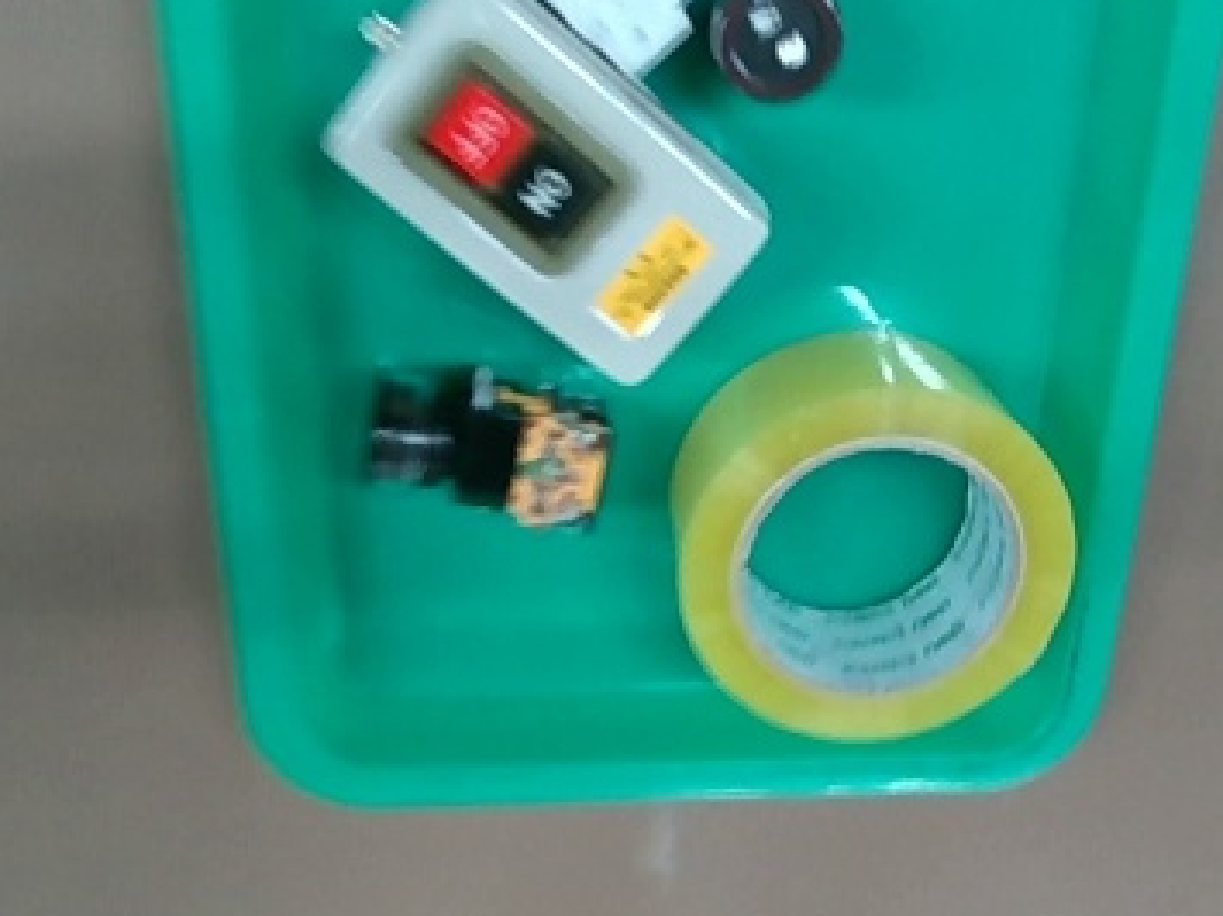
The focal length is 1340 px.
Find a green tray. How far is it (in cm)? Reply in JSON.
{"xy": [980, 191], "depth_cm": 35.9}
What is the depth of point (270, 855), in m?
0.440
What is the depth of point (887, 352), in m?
0.357
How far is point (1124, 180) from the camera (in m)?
0.354
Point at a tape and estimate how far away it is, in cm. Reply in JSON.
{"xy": [911, 662], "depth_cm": 38.0}
